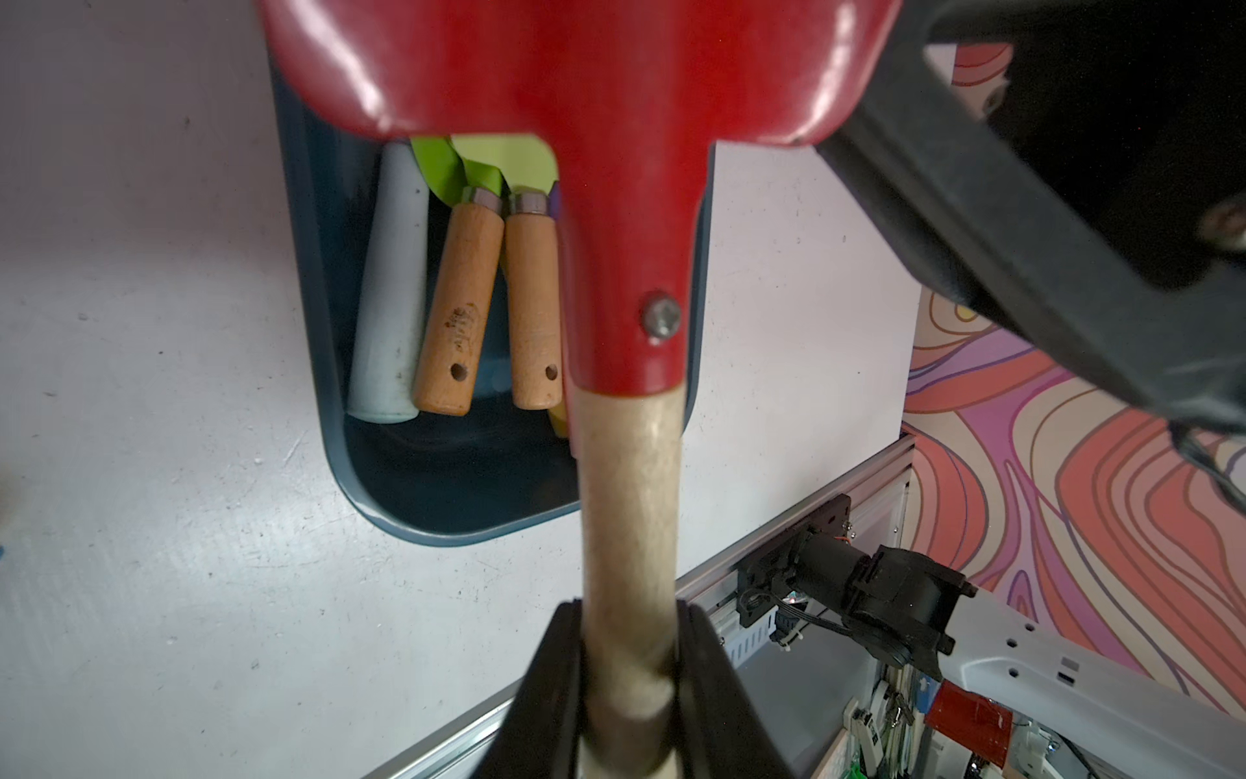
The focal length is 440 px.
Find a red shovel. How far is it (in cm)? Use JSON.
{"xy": [633, 82], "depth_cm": 5.1}
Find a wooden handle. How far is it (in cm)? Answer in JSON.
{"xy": [443, 387], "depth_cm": 16.5}
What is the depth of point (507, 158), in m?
0.179
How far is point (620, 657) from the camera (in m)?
0.073
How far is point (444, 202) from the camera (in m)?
0.186
